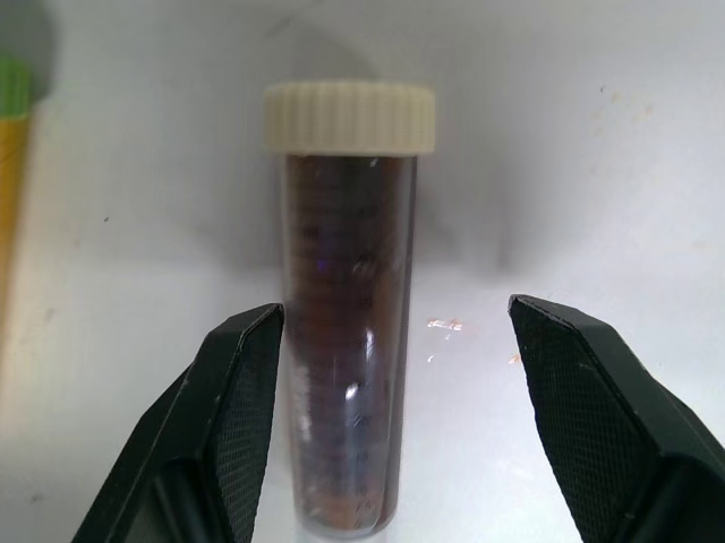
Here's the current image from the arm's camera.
Q: How far away does the spot at pixel [241, 411] sit from the point where this was shot?
A) 38 millimetres
B) 70 millimetres
A: B
Q: Check whether the distance from the camera to the spot at pixel [623, 506] is below 42 millimetres.
A) Yes
B) No
A: B
Q: Estimate the camera's range to the spot at pixel [639, 171].
A) 54 millimetres
B) 14 millimetres
C) 107 millimetres
D) 27 millimetres
A: C
Q: Looking at this photo, would you say the spot at pixel [476, 24] is nearer to the camera than the spot at pixel [247, 384]?
A) No
B) Yes
A: A
